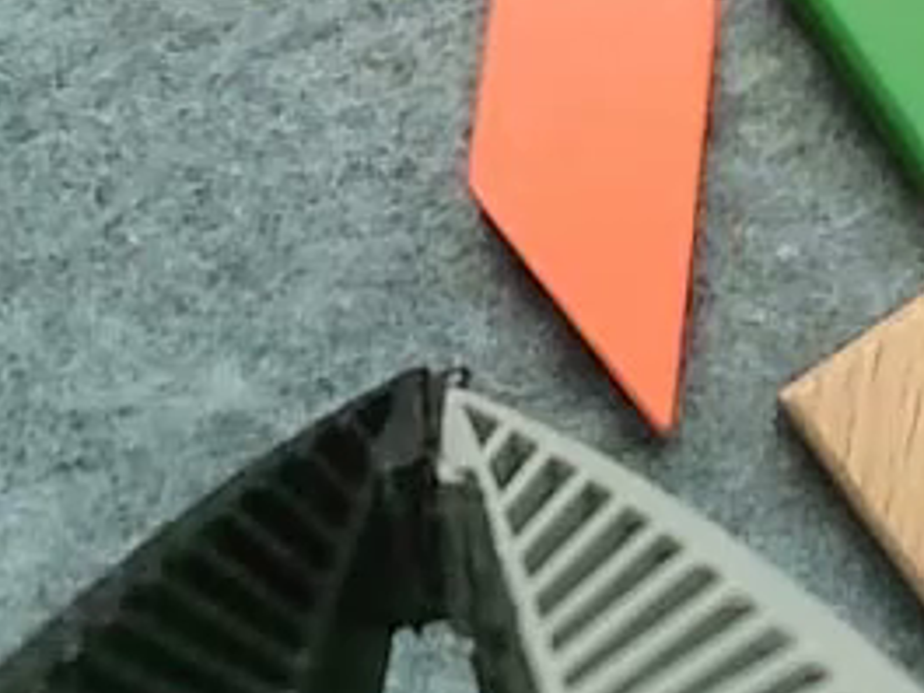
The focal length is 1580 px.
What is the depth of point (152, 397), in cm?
18.0
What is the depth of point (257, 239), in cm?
18.2
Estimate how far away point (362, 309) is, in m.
0.180
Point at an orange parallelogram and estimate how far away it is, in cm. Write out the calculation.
Pixel: (596, 96)
Endpoints: (474, 91), (710, 117)
Span in pixels = sqrt((710 - 474)**2 + (117 - 91)**2) = 237 px
Physical span ~ 2.6 cm
Distance from the camera = focal length * physical span / span in pixels = 1580 * 2.6 / 237 = 17.3 cm
